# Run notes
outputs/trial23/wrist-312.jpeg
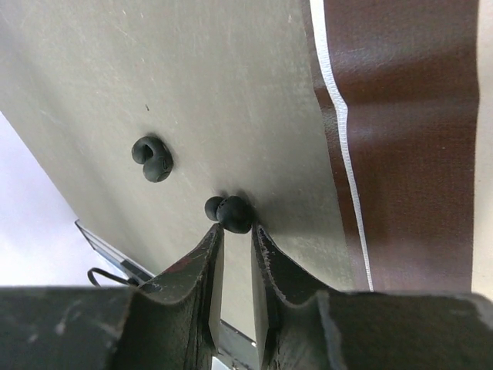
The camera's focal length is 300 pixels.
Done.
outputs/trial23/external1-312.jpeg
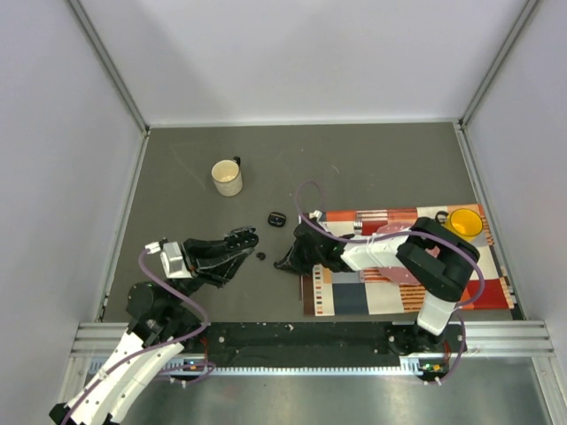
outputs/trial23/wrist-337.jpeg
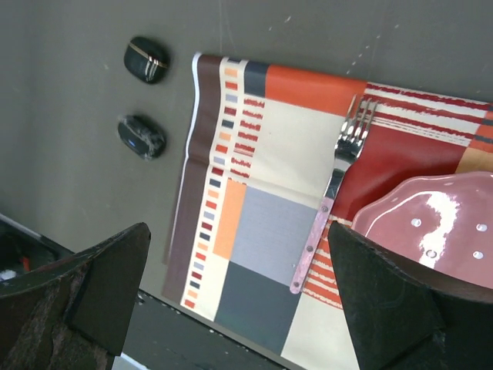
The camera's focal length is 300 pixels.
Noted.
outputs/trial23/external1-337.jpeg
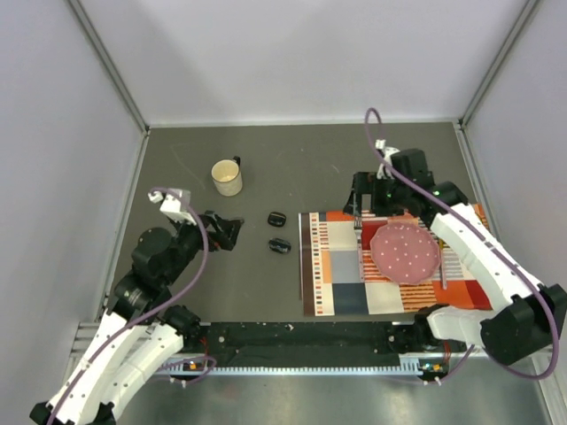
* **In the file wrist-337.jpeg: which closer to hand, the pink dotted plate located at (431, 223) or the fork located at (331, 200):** fork
